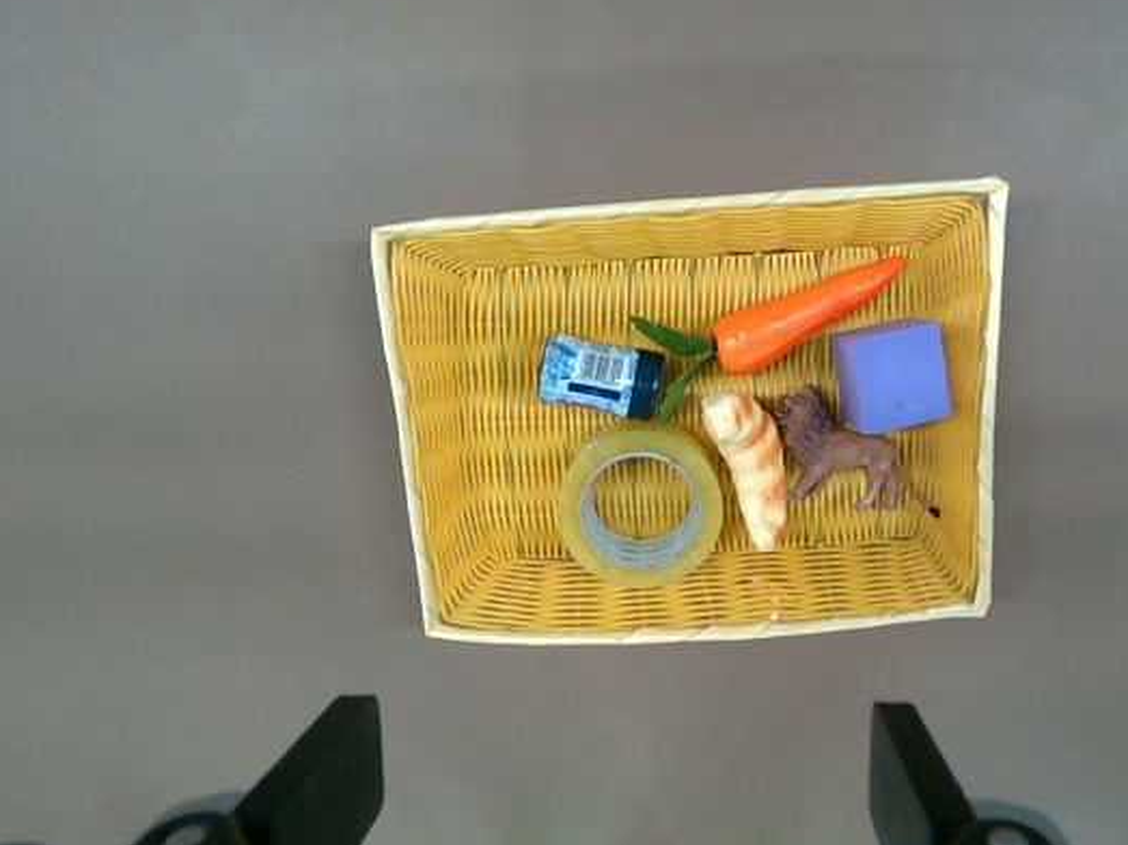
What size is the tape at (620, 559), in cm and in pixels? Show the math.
Physical span ≈ 10.9 cm
Edges: (559, 506), (721, 506)
Span in pixels = 721 − 559 = 162 px
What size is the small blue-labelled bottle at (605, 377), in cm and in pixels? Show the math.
Physical span ≈ 7.8 cm
Edges: (541, 365), (660, 388)
Span in pixels = √((660 − 541)² + (388 − 365)²) = 121 px
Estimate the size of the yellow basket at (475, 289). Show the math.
Physical span ≈ 38.1 cm
Edges: (402, 442), (993, 397)
Span in pixels = √((993 − 402)² + (442 − 397)²) = 593 px
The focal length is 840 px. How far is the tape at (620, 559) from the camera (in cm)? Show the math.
Depth = focal length × physical span ÷ span in pixels = 840 × 10.9 ÷ 162 = 56.5 cm
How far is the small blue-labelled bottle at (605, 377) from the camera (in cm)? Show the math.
Depth = focal length × physical span ÷ span in pixels = 840 × 7.8 ÷ 121 = 54.1 cm
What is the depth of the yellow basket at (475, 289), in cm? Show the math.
Depth = focal length × physical span ÷ span in pixels = 840 × 38.1 ÷ 593 = 54.0 cm
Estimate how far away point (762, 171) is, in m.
0.563
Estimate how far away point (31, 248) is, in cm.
56.5
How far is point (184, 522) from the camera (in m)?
0.609
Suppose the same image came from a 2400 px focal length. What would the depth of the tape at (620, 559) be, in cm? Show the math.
Depth = focal length × physical span ÷ span in pixels = 2400 × 10.9 ÷ 162 = 161.5 cm
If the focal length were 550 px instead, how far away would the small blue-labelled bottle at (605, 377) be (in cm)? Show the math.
Depth = focal length × physical span ÷ span in pixels = 550 × 7.8 ÷ 121 = 35.5 cm
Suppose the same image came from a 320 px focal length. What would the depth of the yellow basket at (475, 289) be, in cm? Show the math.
Depth = focal length × physical span ÷ span in pixels = 320 × 38.1 ÷ 593 = 20.6 cm
